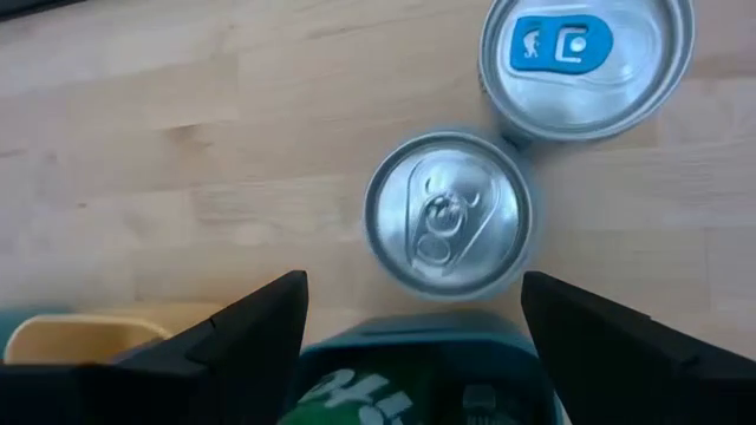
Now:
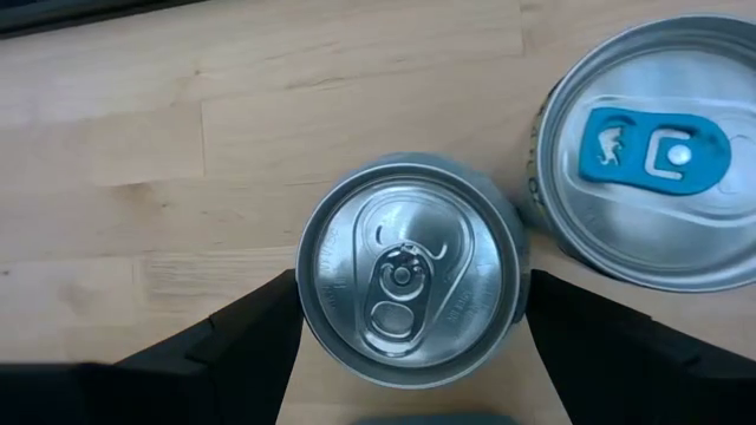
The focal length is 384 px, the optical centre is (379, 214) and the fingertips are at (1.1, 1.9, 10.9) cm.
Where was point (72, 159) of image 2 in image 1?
[131, 107]
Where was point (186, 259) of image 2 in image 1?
[228, 190]
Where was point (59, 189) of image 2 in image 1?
[121, 133]
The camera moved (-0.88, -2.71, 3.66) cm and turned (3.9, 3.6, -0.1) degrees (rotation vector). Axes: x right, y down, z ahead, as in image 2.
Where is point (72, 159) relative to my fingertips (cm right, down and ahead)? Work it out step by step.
In image 1: (131, 107)
Lens distortion: small
Without the rotation = (131, 107) rotated by (-3.9, -3.6, 0.1) degrees = (100, 130)
Disparity in y = 130 − 159 = -29 px
Pixels from centre = 130 − 214 = -84 px
Depth = (focal length × move down − pixels from centre × move ahead) / disparity = (384 × (-2.71) − (-84) × 3.66) / (-29) = (-1040.64 − (-307.44)) / (-29) = -733.2 / (-29) = 25.3 cm
Right of the camera ≈ -20.6 cm
Down from the camera ≈ -3.6 cm
Offset = (right, down, depth) − fingertips = (-20.6, -3.6, 25.3) − (1.1, 1.9, 10.9) = (-21.7, -5.5, 14.4) cm
Between the fingers? no
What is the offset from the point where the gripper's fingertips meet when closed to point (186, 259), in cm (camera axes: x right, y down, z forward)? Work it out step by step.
In image 1: (228, 190)
Lens distortion: small
Without the rotation = (228, 190) rotated by (-3.9, -3.6, 0.1) degrees = (200, 216)
Disparity in y = 216 − 259 = -43 px
Pixels from centre = 216 − 214 = 2 px
Depth = (focal length × move down − pixels from centre × move ahead) / disparity = (384 × (-2.71) − 2 × 3.66) / (-43) = (-1040.64 − 7.32) / (-43) = -1047.96 / (-43) = 24.4 cm
Right of the camera = (x − centre x) × depth / focal length = (186 − 379) × 24.4 / 384 = -12.3 cm
Down from the camera = (y − centre y) × depth / focal length = (259 − 214) × 24.4 / 384 = 2.9 cm
Offset = (right, down, depth) − fingertips = (-12.3, 2.9, 24.4) − (1.1, 1.9, 10.9) = (-13.4, 1.0, 13.5) cm
Between the fingers? no
